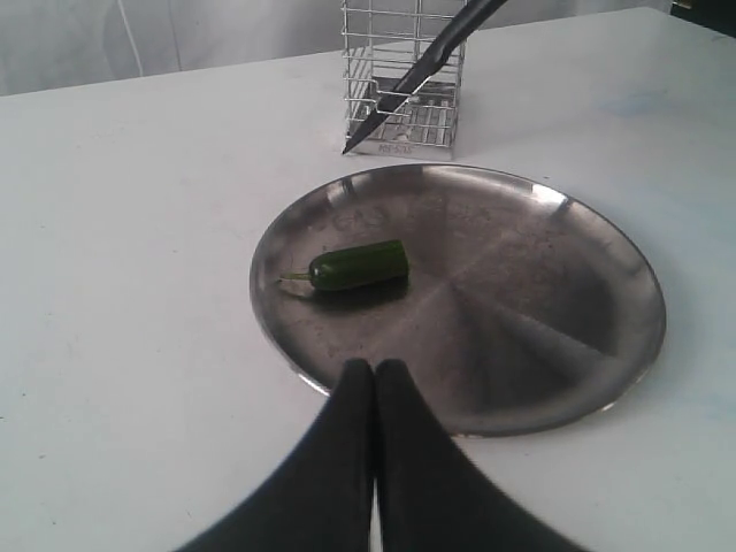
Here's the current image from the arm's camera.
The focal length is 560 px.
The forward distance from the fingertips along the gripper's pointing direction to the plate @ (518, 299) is 22.6 cm.
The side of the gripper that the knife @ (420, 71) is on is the right.
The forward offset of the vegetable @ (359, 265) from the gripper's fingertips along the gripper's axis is 23.0 cm.
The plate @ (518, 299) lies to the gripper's right.
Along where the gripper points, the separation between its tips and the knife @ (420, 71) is 39.3 cm.
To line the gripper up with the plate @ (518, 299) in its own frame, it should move 9.5 cm to the right and 8.4 cm down.
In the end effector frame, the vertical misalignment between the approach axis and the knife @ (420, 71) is 4.5 cm up.
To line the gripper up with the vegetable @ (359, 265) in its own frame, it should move 0.6 cm to the left and 6.2 cm down.
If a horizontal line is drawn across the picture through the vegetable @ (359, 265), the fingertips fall below it.
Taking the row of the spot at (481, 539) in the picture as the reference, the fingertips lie above it.
